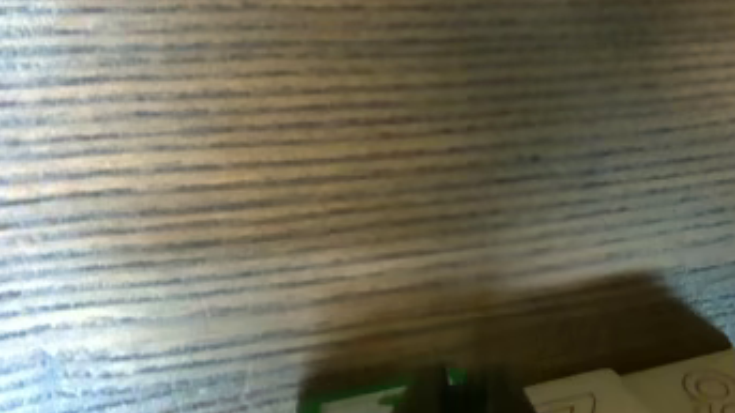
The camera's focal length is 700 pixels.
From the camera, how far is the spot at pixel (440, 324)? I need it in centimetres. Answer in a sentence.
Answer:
The camera sees the spot at pixel (440, 324) at a depth of 12.2 centimetres.
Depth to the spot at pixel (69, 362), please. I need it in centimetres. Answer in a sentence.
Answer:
Looking through the camera, the spot at pixel (69, 362) is about 11.2 centimetres away.
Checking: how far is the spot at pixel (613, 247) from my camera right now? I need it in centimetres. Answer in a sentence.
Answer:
In camera coordinates, the spot at pixel (613, 247) has a depth of 12.3 centimetres.
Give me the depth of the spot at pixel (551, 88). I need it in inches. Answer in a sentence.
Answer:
Seen from the camera, the spot at pixel (551, 88) lies at a depth of 4.3 inches.
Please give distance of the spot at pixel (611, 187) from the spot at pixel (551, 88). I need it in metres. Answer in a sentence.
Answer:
As the crow flies, the spot at pixel (611, 187) to the spot at pixel (551, 88) is 0.022 metres.
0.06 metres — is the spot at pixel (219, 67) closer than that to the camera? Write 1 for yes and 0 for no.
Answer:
0
